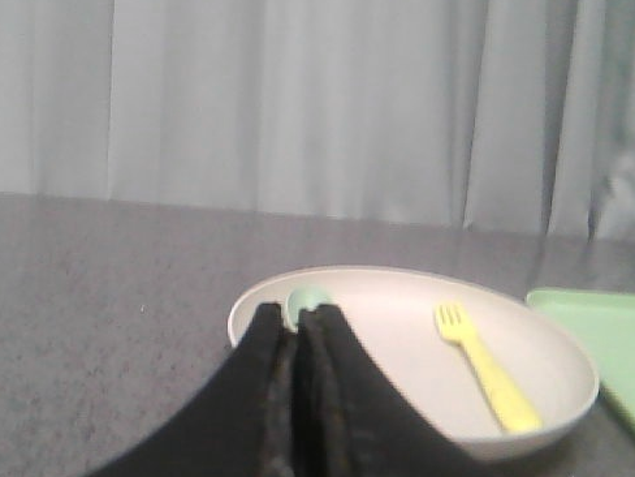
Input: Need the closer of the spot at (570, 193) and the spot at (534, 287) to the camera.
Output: The spot at (534, 287)
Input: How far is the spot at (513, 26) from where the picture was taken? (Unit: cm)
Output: 72.2 centimeters
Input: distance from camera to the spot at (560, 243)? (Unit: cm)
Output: 77.5 centimeters
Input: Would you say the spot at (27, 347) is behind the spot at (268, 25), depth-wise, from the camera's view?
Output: No
